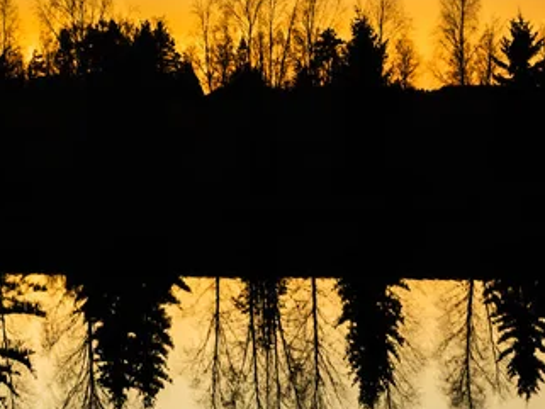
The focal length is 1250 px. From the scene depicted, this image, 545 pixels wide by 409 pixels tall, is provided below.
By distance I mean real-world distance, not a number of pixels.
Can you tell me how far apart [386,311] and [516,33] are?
128 feet

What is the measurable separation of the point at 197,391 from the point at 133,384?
1.48 m

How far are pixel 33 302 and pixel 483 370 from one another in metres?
16.3

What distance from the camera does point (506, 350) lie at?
30.0m

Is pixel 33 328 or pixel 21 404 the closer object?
pixel 21 404

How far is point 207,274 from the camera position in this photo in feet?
149

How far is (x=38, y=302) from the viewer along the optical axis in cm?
3886

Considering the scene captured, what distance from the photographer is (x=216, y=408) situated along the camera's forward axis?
82.9ft

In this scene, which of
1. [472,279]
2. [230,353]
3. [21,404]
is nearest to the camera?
[21,404]

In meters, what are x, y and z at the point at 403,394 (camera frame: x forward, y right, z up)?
(25.90, 2.67, -3.90)

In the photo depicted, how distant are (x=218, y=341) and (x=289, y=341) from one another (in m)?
1.92

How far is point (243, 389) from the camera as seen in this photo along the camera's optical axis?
26.1 m

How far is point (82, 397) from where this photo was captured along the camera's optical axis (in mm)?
26470

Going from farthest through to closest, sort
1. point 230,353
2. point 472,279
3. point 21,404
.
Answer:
point 472,279, point 230,353, point 21,404

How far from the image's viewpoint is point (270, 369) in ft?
99.9

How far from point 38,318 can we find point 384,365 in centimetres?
1206

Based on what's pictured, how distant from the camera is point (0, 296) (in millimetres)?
39831

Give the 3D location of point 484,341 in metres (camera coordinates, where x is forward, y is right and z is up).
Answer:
(30.99, 5.19, -3.37)

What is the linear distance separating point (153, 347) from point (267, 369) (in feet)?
9.86

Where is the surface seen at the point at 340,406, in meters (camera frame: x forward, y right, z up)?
(25.12, 1.35, -4.03)

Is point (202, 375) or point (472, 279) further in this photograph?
point (472, 279)

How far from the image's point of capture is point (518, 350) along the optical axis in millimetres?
29767
